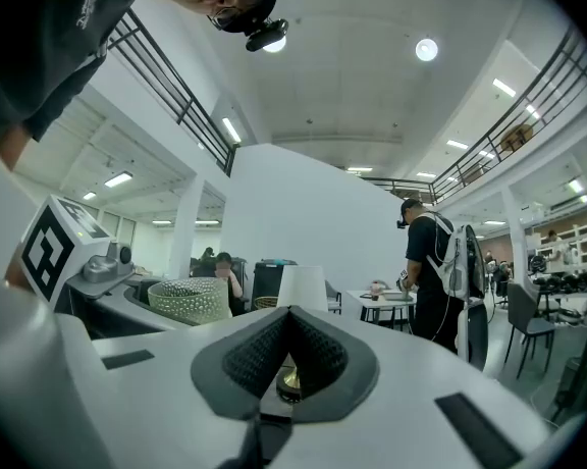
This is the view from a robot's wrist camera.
[request] Measure the straight-line distance from the surface at 331,302 to the surface at 179,122. Measure in meters.
[reply] 3.51 meters
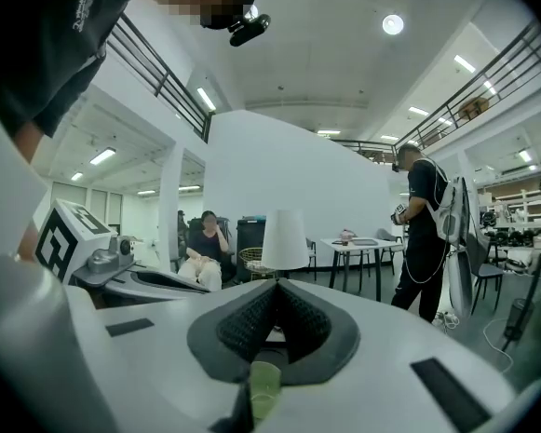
[request] Measure the straight-line distance from the surface at 302,205 to the surface at 228,199. Measure in meters.
[reply] 1.43 meters
